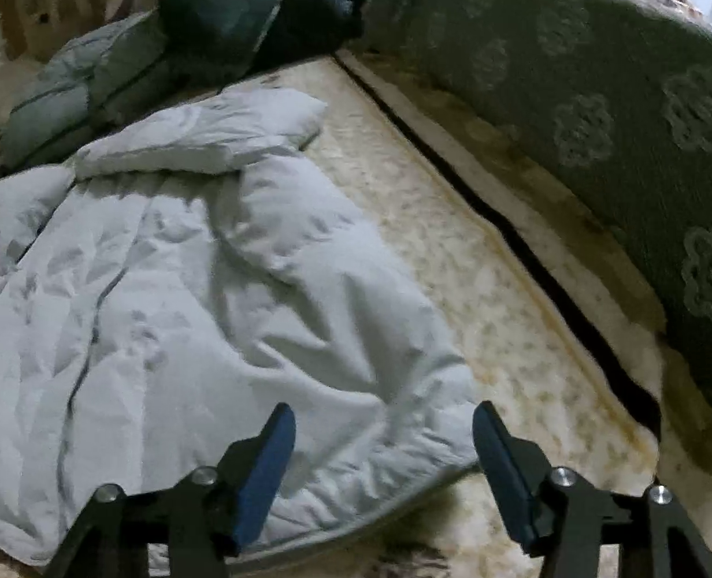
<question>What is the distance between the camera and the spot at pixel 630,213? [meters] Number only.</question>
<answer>0.217</answer>
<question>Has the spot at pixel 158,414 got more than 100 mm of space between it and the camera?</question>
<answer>yes</answer>
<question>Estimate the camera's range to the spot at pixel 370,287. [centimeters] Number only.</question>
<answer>18.0</answer>
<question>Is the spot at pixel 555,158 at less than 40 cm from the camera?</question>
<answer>yes</answer>
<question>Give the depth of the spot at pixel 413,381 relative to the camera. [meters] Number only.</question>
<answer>0.153</answer>
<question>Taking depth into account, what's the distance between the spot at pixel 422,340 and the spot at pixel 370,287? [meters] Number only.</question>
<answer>0.039</answer>
